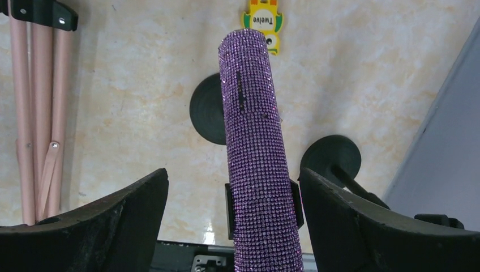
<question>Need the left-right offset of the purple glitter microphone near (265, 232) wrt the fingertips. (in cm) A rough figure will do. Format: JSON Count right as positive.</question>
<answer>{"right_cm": 2}</answer>
